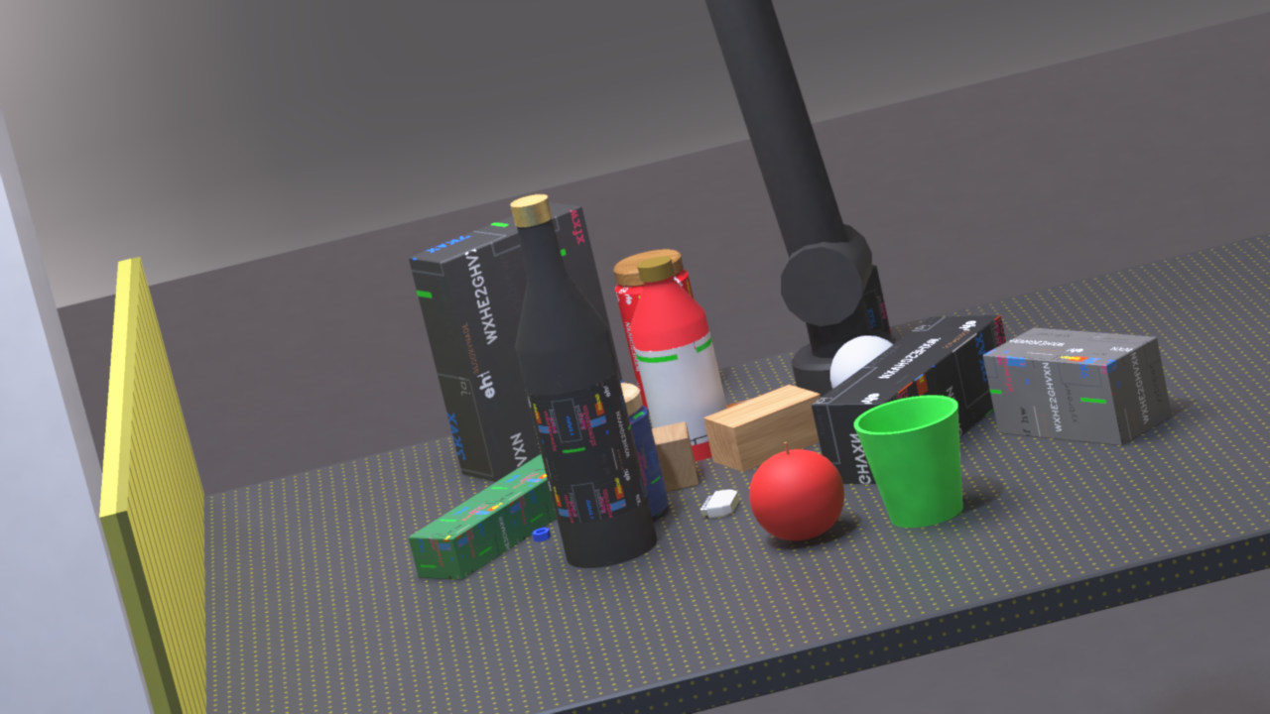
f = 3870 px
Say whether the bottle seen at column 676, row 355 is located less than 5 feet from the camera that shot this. No.
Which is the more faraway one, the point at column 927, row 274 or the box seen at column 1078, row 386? The point at column 927, row 274.
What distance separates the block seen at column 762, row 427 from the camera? 10.7 feet.
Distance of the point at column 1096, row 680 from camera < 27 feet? Yes.
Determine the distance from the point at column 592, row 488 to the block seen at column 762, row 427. 0.7 feet.
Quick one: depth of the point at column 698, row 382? 10.9 feet.
